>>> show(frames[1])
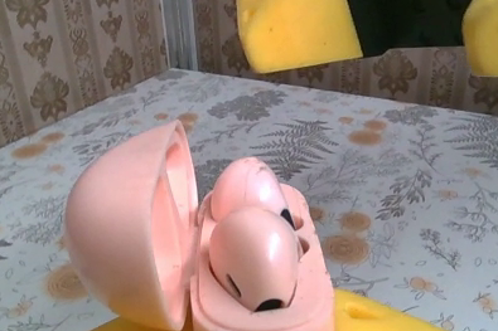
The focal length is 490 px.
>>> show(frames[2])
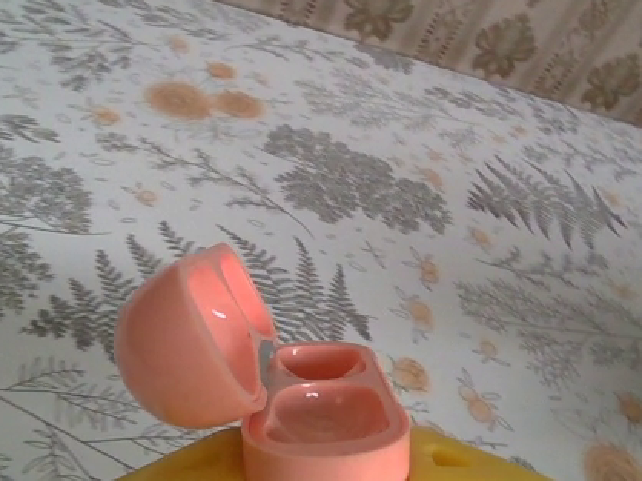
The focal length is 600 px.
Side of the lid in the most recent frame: left.
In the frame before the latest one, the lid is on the left.
